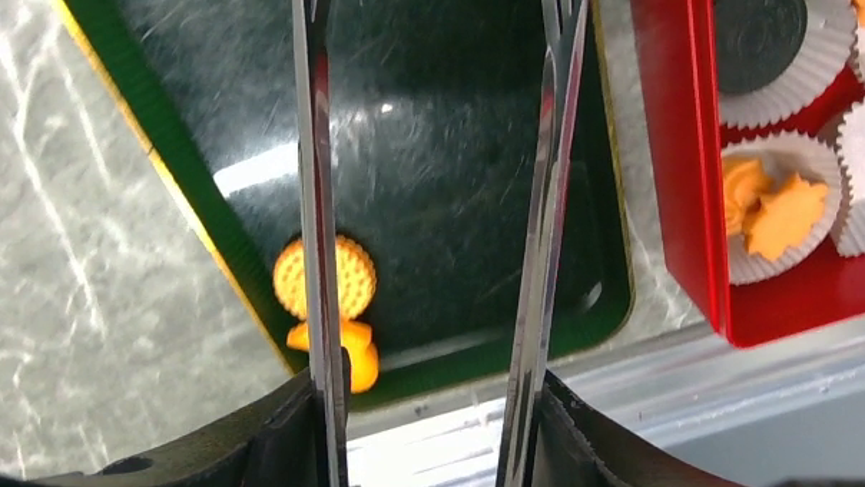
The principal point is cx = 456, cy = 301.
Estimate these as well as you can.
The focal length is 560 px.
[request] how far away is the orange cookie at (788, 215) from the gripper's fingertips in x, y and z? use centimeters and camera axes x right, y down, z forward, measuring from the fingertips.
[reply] (16.0, -5.7, 10.8)
